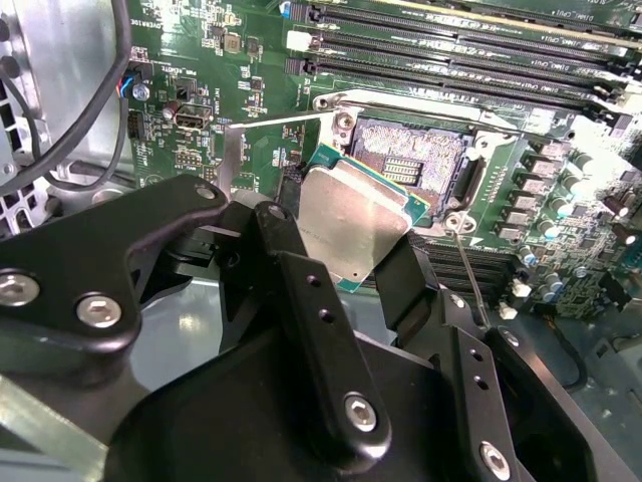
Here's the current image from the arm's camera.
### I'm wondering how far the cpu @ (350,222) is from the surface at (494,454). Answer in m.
approximately 0.095 metres

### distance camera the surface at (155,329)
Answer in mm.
approximately 217 millimetres

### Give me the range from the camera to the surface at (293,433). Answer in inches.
approximately 2.5 inches

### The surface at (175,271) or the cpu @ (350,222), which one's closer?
the surface at (175,271)

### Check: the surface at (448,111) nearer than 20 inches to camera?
yep

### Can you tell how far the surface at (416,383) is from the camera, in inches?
approximately 3.4 inches

